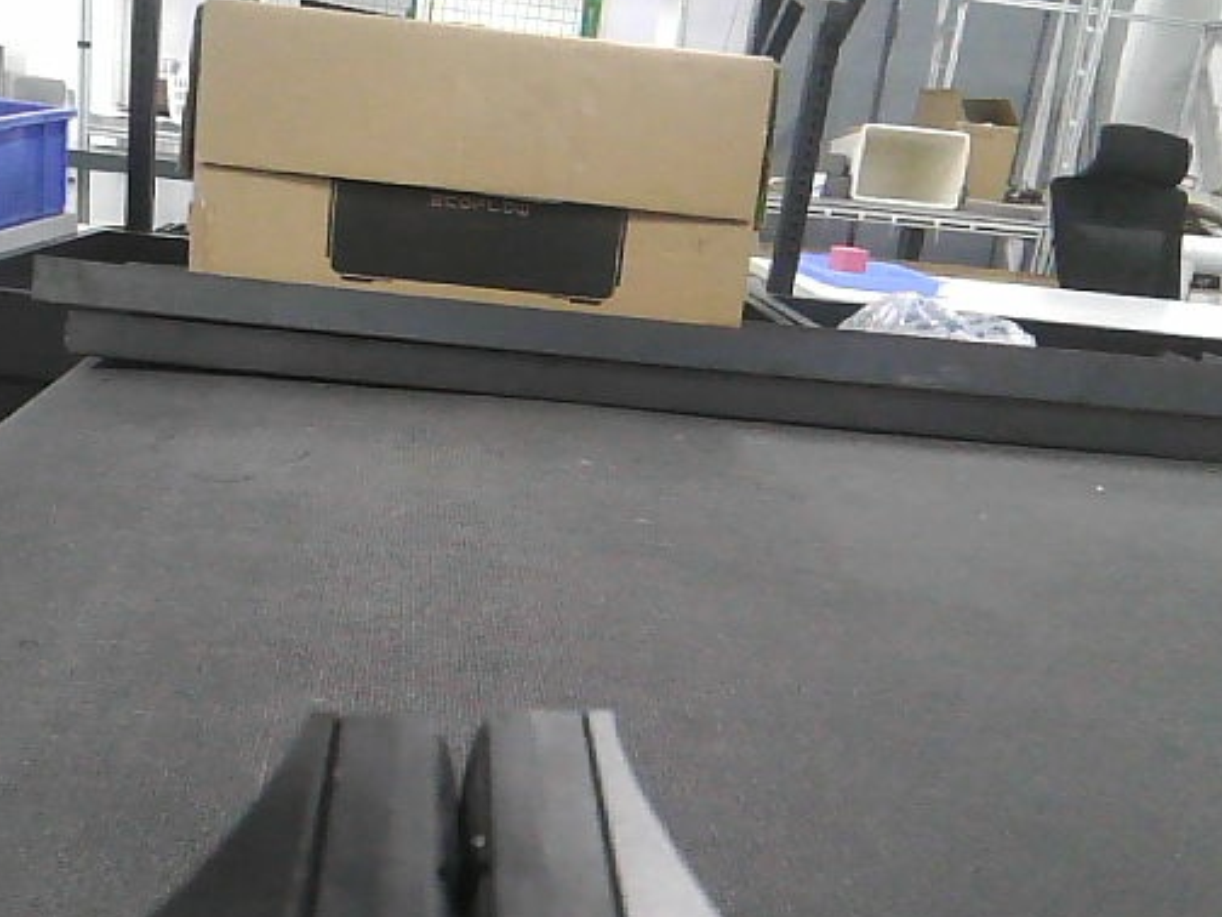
distance camera to the tall cardboard box at pixel (398, 154)	0.92 m
length estimate for the tall cardboard box at pixel (398, 154)	0.44 m
the tall cardboard box at pixel (398, 154) - width	0.20 m
